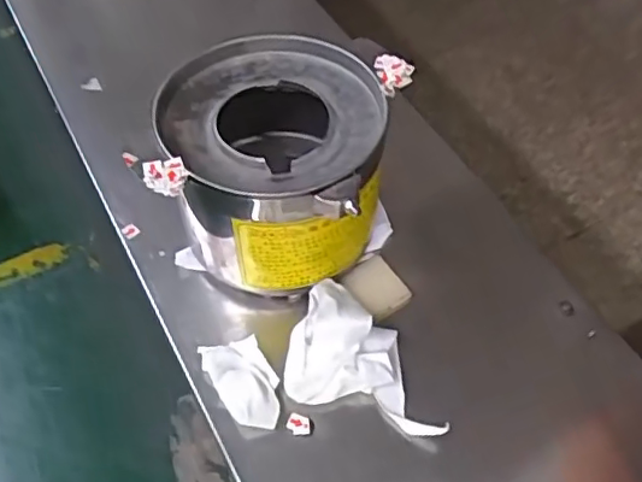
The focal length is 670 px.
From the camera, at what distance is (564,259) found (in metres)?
1.35

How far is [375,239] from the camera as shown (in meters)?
0.48

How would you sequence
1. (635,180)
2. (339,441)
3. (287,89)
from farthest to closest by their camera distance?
1. (635,180)
2. (287,89)
3. (339,441)

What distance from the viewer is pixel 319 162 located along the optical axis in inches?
15.91

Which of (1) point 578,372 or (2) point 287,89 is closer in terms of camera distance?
(2) point 287,89

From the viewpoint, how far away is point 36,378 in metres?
0.46

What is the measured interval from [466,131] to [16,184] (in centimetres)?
116.1

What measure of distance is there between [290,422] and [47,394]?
0.17 metres

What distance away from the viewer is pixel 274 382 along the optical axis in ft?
1.40

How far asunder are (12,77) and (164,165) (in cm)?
29.5

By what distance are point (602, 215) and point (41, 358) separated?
1.24 metres

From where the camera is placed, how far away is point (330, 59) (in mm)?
451

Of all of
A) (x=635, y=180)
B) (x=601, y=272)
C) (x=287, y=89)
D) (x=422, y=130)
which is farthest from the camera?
(x=635, y=180)

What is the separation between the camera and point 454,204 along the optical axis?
553mm

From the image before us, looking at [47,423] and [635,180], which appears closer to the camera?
[47,423]

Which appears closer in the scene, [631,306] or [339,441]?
[339,441]

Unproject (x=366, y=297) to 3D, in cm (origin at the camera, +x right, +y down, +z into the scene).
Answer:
(3.1, 3.8, 46.2)

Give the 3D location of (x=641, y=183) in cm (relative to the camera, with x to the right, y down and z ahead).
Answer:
(69.6, -12.4, 146.6)

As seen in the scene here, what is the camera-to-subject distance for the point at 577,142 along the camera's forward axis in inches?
60.19

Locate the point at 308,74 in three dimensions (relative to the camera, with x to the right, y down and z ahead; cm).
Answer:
(-0.8, -11.3, 45.6)

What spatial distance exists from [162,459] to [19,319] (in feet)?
0.49

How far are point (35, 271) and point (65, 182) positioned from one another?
7.2 centimetres

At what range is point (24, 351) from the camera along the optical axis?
0.47 m
